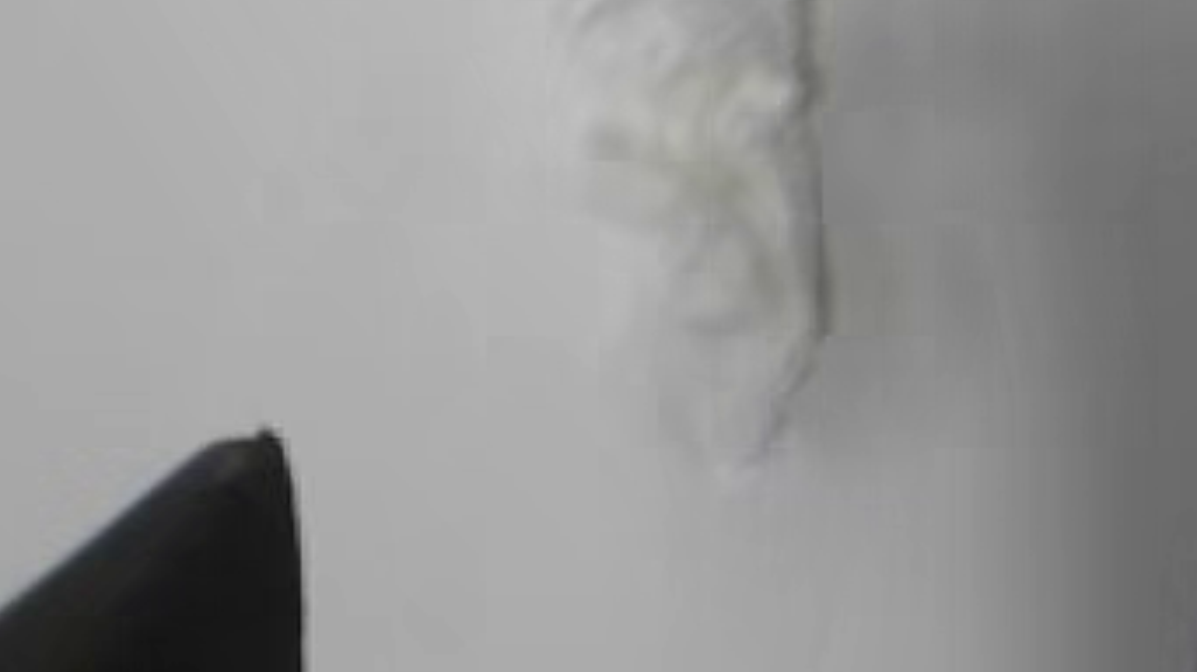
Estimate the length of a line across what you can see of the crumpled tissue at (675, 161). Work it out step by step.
Actual span ≈ 3.8 cm
Edge pixels: (577, 162), (822, 160)
Span in pixels = √((822 - 577)² + (162 - 160)²) = 245 px
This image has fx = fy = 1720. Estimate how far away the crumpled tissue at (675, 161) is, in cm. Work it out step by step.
Distance from the camera = focal length × actual span / span in pixels = 1720 × 3.8 / 245 = 26.7 cm
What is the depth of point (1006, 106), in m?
0.270
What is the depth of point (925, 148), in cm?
27.3
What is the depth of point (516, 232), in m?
0.286
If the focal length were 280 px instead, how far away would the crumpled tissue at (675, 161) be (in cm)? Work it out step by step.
Distance from the camera = focal length × actual span / span in pixels = 280 × 3.8 / 245 = 4.3 cm
